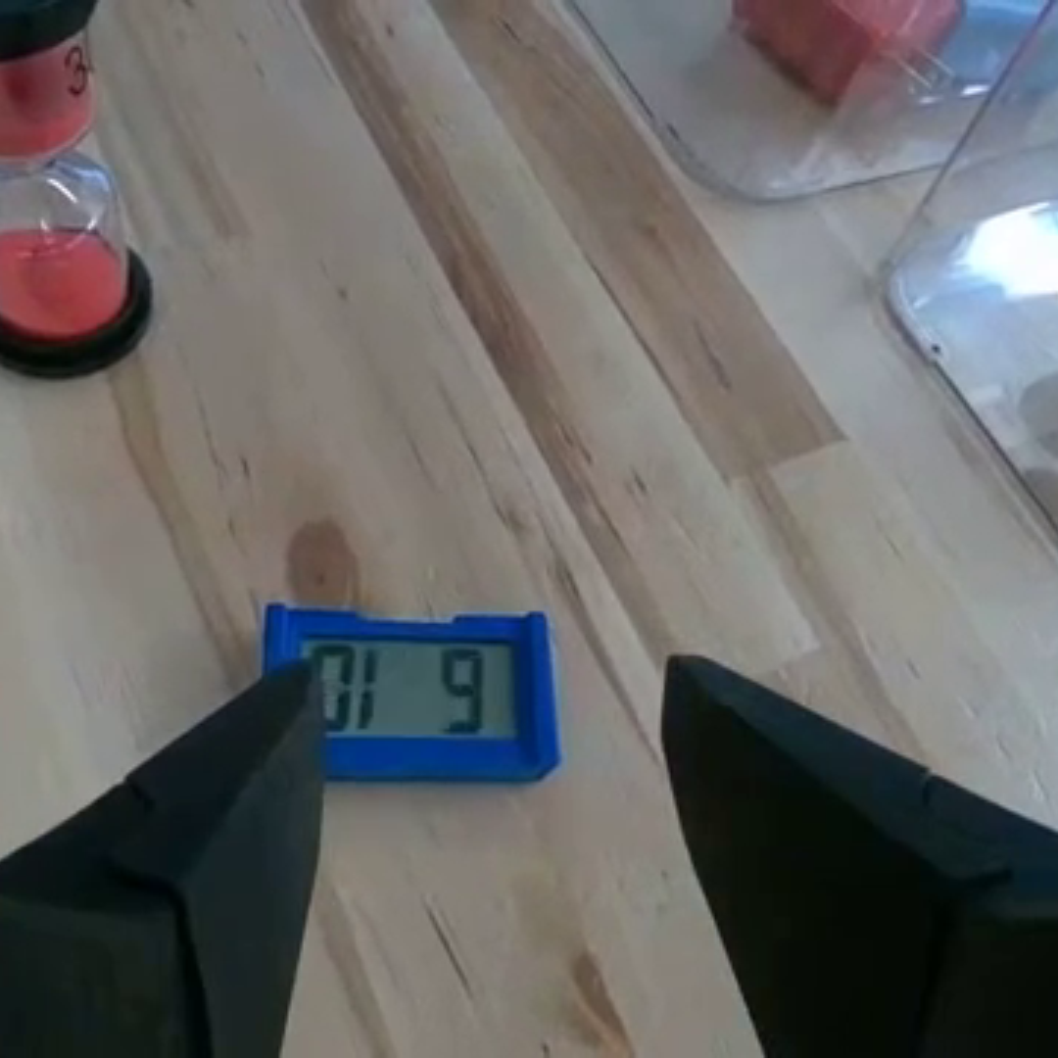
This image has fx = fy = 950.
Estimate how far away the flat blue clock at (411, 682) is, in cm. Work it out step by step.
True span ≈ 3.3 cm
Edge pixels: (410, 781), (412, 623)
Span in the image = √((412 − 410)² + (781 − 623)²) = 158 px
Depth = focal length × true span / span in the image = 950 × 3.3 / 158 = 19.8 cm
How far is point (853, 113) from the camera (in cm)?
33.3
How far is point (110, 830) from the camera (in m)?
0.066
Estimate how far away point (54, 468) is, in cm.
22.6
